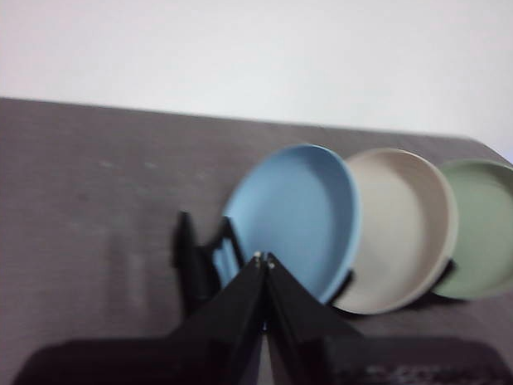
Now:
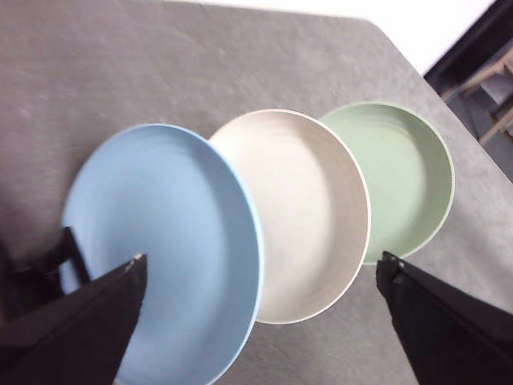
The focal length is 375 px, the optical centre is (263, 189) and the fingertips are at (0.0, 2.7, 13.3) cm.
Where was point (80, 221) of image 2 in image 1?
[237, 214]
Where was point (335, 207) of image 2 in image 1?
[431, 224]
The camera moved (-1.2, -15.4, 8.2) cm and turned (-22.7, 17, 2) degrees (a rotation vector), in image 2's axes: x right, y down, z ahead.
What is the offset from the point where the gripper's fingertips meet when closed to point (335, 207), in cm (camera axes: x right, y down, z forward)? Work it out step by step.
In image 1: (431, 224)
Lens distortion: small
Corrected for the turn = (431, 224) rotated by (22.7, -17, -2) degrees = (312, 70)
Disparity in y = 70 - 207 = -137 px
Pixels from centre = 70 - 189 = -119 px
Depth = (focal length * move down - pixels from centre * move ahead) / disparity = (375 * (-15.4) - (-119) * 8.2) / (-137) = (-5775 - (-975.8)) / (-137) = -4799.2 / (-137) = 35.0 cm
Right of the camera = (x - centre x) * depth / focal length = (335 - 263) * 35.0 / 375 = 6.7 cm
Down from the camera = (y - centre y) * depth / focal length = (207 - 189) * 35.0 / 375 = 1.7 cm
From the fingertips = (right, down, depth) - fingertips = (6.7, 1.7, 35.0) - (0.0, 2.7, 13.3) = (6.7, -1.0, 21.7) cm
Is that point where the fingertips would close? no
